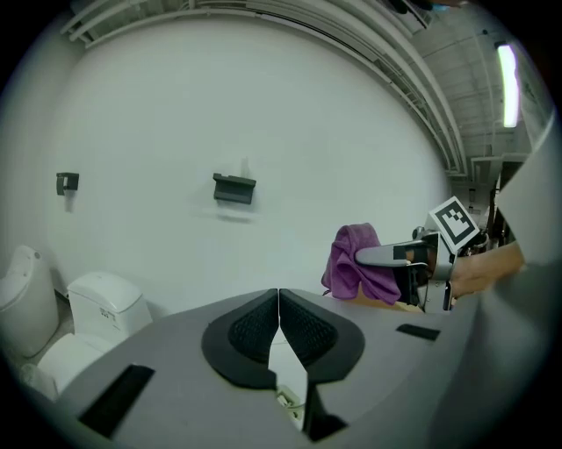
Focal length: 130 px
How far does pixel (392, 228) lie from the point of view of this shot?
About 86.3 centimetres
Compared to the cloth located at (351, 263), how much farther from the lens is the dark bracket located at (233, 188)?
About 31.0 centimetres
Depth of pixel (229, 295) from the viewer?
About 58.4 centimetres
please estimate depth for pixel (375, 295)
About 16.9 centimetres
please estimate depth for pixel (173, 199)
About 46.5 centimetres
